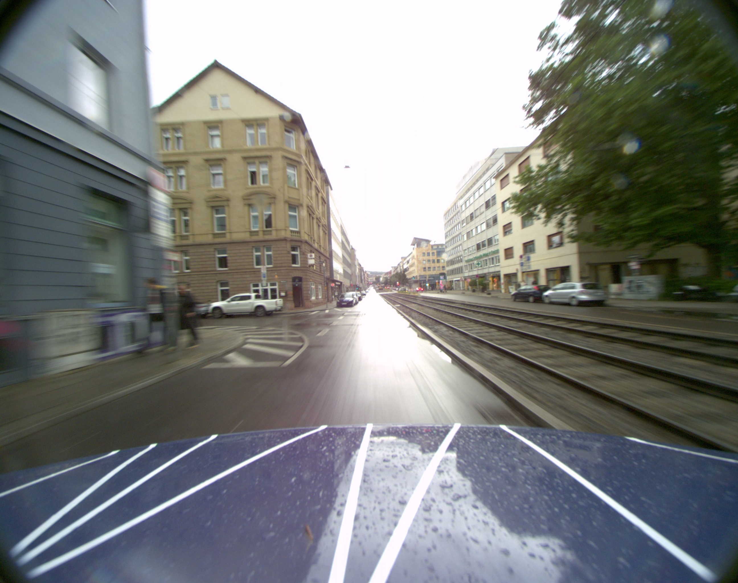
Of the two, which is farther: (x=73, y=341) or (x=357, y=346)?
(x=357, y=346)

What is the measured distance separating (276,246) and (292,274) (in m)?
2.86

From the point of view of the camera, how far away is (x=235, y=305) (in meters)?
19.1

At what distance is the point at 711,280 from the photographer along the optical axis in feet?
54.0

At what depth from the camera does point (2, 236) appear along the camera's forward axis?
4.37 meters

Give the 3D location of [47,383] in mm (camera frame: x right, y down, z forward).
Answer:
(-5788, 1600, 4647)

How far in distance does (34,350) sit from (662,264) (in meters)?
37.7

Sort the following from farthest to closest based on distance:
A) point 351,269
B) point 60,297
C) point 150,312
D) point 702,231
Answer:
point 351,269 > point 702,231 > point 150,312 > point 60,297

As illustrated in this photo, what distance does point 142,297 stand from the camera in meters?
6.50

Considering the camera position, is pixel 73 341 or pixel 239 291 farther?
pixel 239 291

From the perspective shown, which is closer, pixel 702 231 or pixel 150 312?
pixel 150 312

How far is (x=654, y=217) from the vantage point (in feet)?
44.5

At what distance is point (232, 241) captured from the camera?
76.2 ft

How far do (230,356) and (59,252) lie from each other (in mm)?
4027

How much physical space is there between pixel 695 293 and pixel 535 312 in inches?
335

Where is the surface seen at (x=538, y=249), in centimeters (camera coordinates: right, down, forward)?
(1861, -499, 2864)

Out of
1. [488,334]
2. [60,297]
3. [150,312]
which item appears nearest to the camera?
[60,297]

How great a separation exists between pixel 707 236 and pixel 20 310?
2794 cm

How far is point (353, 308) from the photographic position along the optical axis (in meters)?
25.7

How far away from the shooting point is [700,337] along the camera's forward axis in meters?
7.51

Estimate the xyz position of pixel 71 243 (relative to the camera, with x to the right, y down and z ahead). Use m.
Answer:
(-6.18, -1.05, 5.36)

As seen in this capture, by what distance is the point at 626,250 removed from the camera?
62.1 ft

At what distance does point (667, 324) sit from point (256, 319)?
20992 mm
